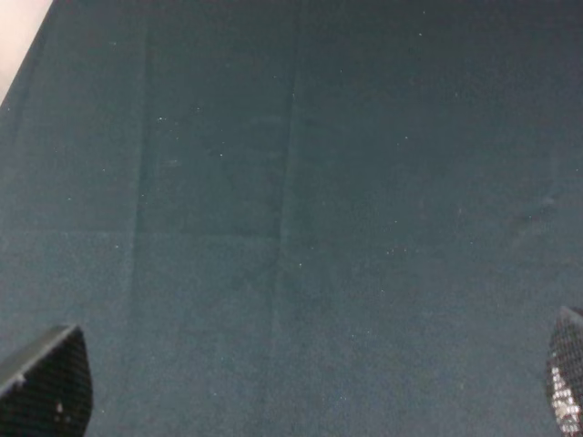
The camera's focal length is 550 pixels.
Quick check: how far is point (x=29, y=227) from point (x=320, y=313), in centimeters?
I'd say 20.6 centimeters.
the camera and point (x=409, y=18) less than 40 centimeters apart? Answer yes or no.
no
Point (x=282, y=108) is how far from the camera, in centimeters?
Approximately 44.7 centimeters.
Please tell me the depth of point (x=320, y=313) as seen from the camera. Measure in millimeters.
The depth is 357 millimeters.
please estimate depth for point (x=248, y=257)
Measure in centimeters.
The camera is 37.6 centimeters from point (x=248, y=257).
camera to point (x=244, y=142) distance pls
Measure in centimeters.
Looks like 42.7 centimeters.
